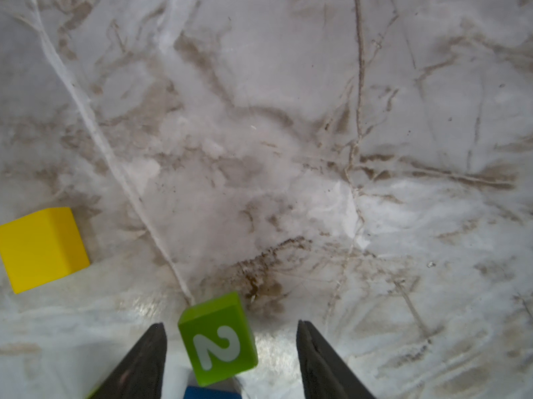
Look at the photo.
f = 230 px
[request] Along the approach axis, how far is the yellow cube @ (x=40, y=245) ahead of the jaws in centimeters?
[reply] 2.5 cm or so.
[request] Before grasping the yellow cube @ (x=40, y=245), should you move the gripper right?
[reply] No.
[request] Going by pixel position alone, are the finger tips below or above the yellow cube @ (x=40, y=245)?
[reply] The finger tips appear below the yellow cube @ (x=40, y=245) in the frame.
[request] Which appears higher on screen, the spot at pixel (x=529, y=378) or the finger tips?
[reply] The finger tips are higher in the image.
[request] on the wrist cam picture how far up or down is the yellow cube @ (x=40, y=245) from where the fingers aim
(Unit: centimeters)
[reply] I'd say 2.8 cm up.
